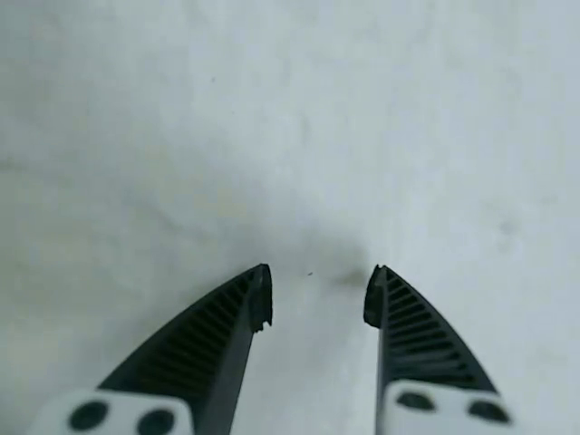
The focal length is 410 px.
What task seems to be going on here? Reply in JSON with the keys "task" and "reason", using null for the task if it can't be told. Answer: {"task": null, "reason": "Only a plain pale surface with a few small marks is in view, so no task can be made out."}
Depth estimate for the point at (x=77, y=33), please. A rough figure will do. Answer: 12 centimetres.
How much farther than the point at (x=147, y=411) is the point at (x=275, y=73) from the camera? A rough figure will do. Answer: 6 centimetres.
How far does the point at (x=235, y=96) lie from the point of view of this shot? A rough figure will do. Answer: 13 centimetres.
I need to know if the spot at (x=290, y=108) is closer than 26 centimetres to the camera. (yes/no) Answer: Yes.
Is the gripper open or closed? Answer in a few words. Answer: Open, with a gap between the fingers
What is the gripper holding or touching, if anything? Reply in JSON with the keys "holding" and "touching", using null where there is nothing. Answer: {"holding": null, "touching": null}
